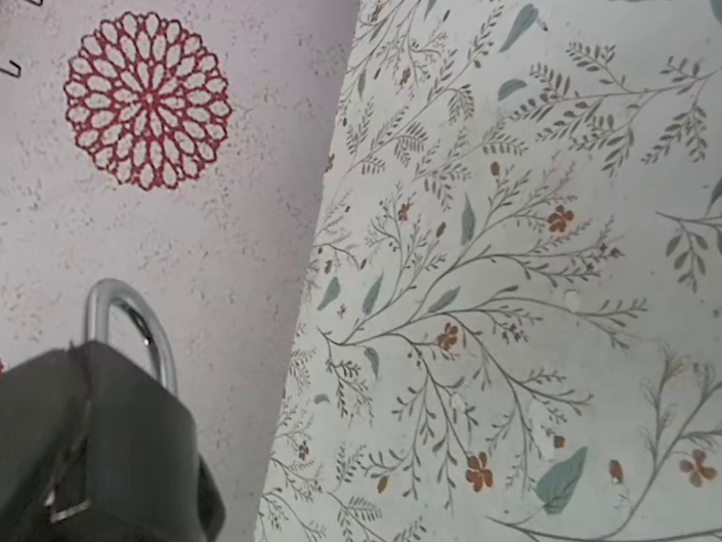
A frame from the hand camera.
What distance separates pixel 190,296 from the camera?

641 mm.

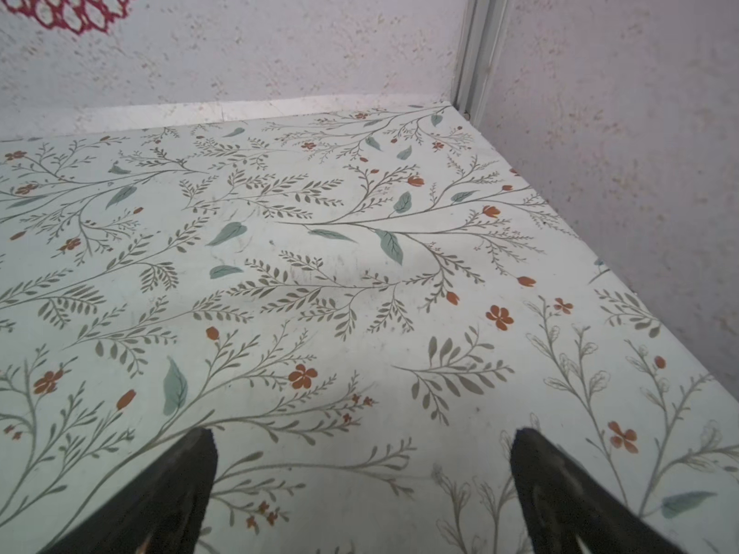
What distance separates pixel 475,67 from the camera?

403 mm.

